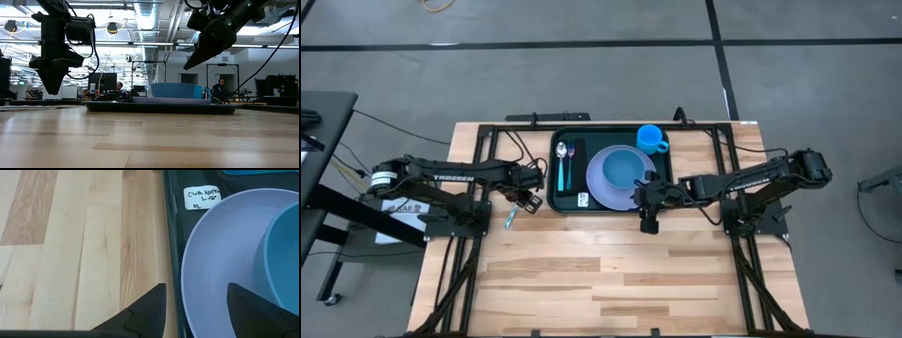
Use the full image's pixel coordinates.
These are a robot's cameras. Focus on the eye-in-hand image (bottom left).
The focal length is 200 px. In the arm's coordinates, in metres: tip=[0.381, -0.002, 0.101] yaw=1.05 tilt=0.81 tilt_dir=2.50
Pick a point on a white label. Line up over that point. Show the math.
White label: at (201, 196)
Spot straight below the gripper: (177, 315)
Error right in the image: about 0.033 m
Error up in the image: about 0.160 m
Image right, in the arm's axes = (cos(yaw), sin(yaw)) = (cos(1.05), sin(1.05)) = (0.498, 0.867)
Image up, in the arm's axes = (-sin(yaw), cos(yaw)) = (-0.867, 0.498)
Move = error right * image right + error up * image up = 0.033 * (0.498, 0.867) + 0.160 * (-0.867, 0.498) = (-0.122, 0.108) m
New position = tip + move = (0.381, -0.002) + (-0.122, 0.108) = (0.259, 0.106) m
Distance to move = sqrt((-0.122)^2 + 0.108^2) = 0.163 m
Lined up to begin with (within 0.02 m)? 0.163 >= 0.02, so no
